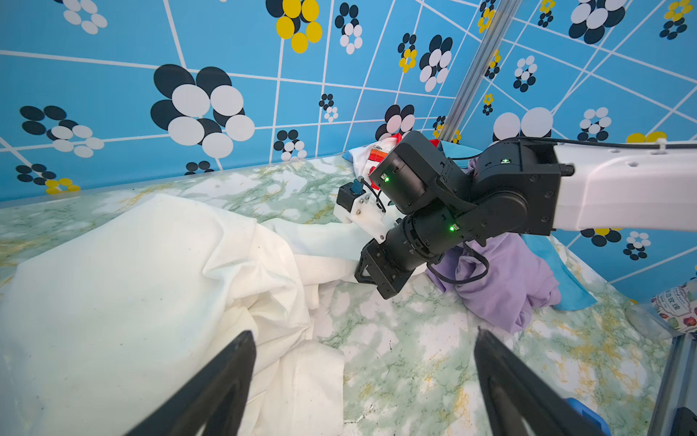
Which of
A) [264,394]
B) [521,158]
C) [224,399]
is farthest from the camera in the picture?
[264,394]

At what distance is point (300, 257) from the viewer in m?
0.335

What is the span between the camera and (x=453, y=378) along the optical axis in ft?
1.132

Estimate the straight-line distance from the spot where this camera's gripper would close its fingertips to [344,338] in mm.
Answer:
285

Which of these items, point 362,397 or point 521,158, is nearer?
point 521,158

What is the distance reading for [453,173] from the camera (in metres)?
0.250

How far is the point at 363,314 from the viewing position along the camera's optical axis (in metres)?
0.377

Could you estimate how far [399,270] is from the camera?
1.034ft

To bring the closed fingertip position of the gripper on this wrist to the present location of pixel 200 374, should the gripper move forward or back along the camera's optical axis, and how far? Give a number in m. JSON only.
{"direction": "back", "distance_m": 0.024}

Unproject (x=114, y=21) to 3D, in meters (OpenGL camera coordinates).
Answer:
(-0.340, 0.229, -0.331)

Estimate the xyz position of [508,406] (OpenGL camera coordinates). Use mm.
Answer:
(45, -60, -77)

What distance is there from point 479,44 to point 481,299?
672 millimetres

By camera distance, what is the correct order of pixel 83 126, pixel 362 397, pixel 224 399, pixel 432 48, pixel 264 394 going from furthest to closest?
1. pixel 432 48
2. pixel 83 126
3. pixel 362 397
4. pixel 264 394
5. pixel 224 399

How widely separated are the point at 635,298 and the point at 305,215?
0.782 metres

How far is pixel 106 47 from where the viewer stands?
0.343 metres

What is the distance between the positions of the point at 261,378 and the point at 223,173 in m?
0.381

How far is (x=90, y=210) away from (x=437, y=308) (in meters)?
0.578

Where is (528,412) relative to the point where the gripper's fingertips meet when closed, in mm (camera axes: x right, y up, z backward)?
(44, -1, 30)

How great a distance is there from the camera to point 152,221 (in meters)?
0.240

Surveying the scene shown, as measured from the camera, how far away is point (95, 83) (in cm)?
35.9

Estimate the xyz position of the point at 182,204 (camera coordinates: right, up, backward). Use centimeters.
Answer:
(-19.1, -0.2, -25.7)

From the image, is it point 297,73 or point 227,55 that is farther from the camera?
point 297,73

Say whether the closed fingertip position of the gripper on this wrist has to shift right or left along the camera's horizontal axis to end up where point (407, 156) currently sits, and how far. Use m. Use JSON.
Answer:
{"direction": "right", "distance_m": 0.044}

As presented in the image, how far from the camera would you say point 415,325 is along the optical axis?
1.261 ft

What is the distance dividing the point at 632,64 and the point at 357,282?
708mm

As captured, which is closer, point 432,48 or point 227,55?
point 227,55

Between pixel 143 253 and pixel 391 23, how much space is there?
58.0 cm
